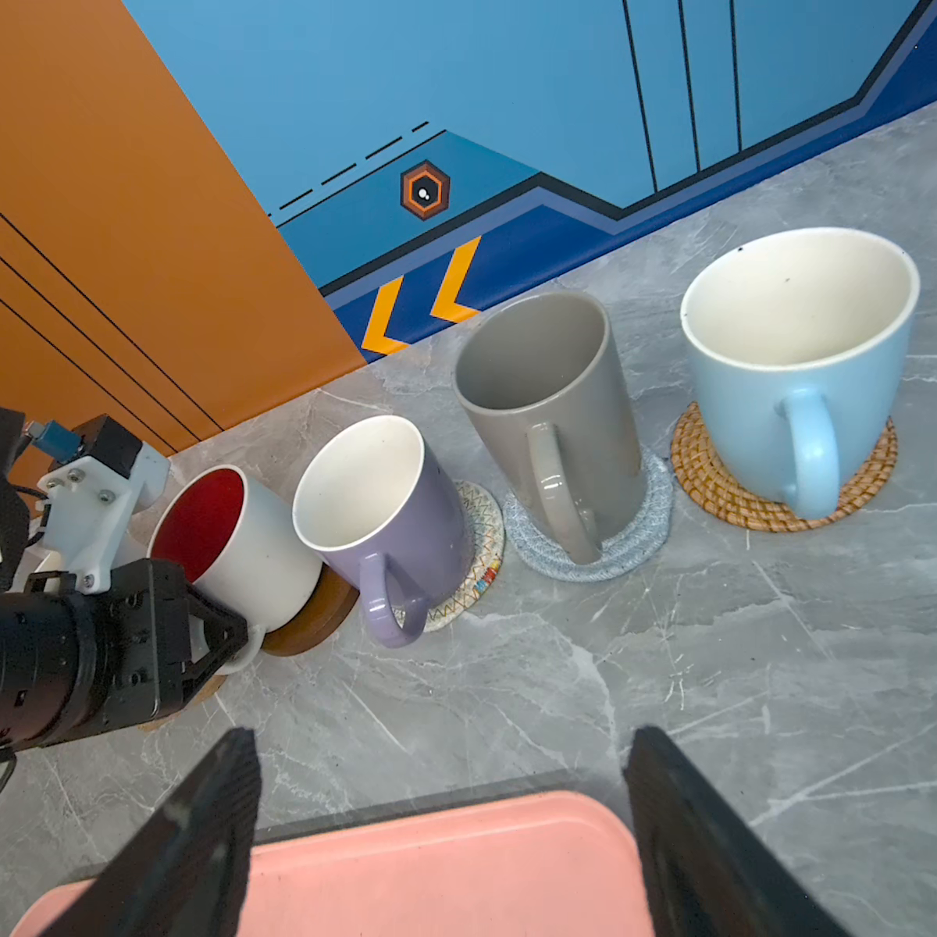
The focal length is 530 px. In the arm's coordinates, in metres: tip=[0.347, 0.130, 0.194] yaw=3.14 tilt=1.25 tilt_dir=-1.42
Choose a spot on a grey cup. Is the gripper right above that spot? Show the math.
Grey cup: pixel (539, 379)
Spot straight below the gripper: (641, 876)
Gap right in the picture ≈ 0.011 m (measured parallel to the ground, though from here the point appears left of the landing spot)
Gap up in the picture ≈ 0.207 m
Picture right, in the arm's axes = (cos(yaw), sin(yaw)) = (cos(3.14), sin(3.14)) = (-1.000, 0.002)
Picture up, in the arm's axes = (-sin(yaw), cos(yaw)) = (-0.002, -1.000)
Move = gap right × picture right + gap up × picture up = 0.011 × (-1.000, 0.002) + 0.207 × (-0.002, -1.000) = (-0.011, -0.207) m
New position = tip + move = (0.347, 0.130) + (-0.011, -0.207) = (0.336, -0.077) m
Length of the move = √((-0.011)² + (-0.207)²) = 0.207 m
Lined up (within 0.02 m)? 0.207 ≥ 0.02, so no
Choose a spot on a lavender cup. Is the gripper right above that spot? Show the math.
Lavender cup: pixel (372, 463)
Spot straight below the gripper: (641, 876)
Gap right in the picture ≈ -0.108 m
Gap up in the picture ≈ 0.204 m
Picture right, in the arm's axes = (cos(yaw), sin(yaw)) = (cos(3.14), sin(3.14)) = (-1.000, 0.002)
Picture up, in the arm's axes = (-sin(yaw), cos(yaw)) = (-0.002, -1.000)
Move = gap right × picture right + gap up × picture up = -0.108 × (-1.000, 0.002) + 0.204 × (-0.002, -1.000) = (0.108, -0.204) m
New position = tip + move = (0.347, 0.130) + (0.108, -0.204) = (0.455, -0.074) m
Length of the move = √(0.108² + (-0.204)²) = 0.231 m
Lined up (within 0.02 m)? 0.231 ≥ 0.02, so no
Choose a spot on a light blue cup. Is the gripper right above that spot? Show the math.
Light blue cup: pixel (799, 307)
Spot straight below the gripper: (641, 876)
Gap right in the picture ≈ 0.139 m
Gap up in the picture ≈ 0.189 m
Picture right, in the arm's axes = (cos(yaw), sin(yaw)) = (cos(3.14), sin(3.14)) = (-1.000, 0.002)
Picture up, in the arm's axes = (-sin(yaw), cos(yaw)) = (-0.002, -1.000)
Move = gap right × picture right + gap up × picture up = 0.139 × (-1.000, 0.002) + 0.189 × (-0.002, -1.000) = (-0.139, -0.189) m
New position = tip + move = (0.347, 0.130) + (-0.139, -0.189) = (0.208, -0.059) m
Length of the move = √((-0.139)² + (-0.189)²) = 0.235 m
Lined up (within 0.02 m)? 0.235 ≥ 0.02, so no
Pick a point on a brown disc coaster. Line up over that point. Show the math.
Brown disc coaster: pixel (705, 479)
Spot straight below the gripper: (641, 876)
Gap right in the picture ≈ 0.081 m
Gap up in the picture ≈ 0.167 m
Picture right, in the arm's axes = (cos(yaw), sin(yaw)) = (cos(3.14), sin(3.14)) = (-1.000, 0.002)
Picture up, in the arm's axes = (-sin(yaw), cos(yaw)) = (-0.002, -1.000)
Move = gap right × picture right + gap up × picture up = 0.081 × (-1.000, 0.002) + 0.167 × (-0.002, -1.000) = (-0.081, -0.167) m
New position = tip + move = (0.347, 0.130) + (-0.081, -0.167) = (0.266, -0.037) m
Length of the move = √((-0.081)² + (-0.167)²) = 0.186 m
Already lined up (within 0.02 m)? 0.186 ≥ 0.02, so no
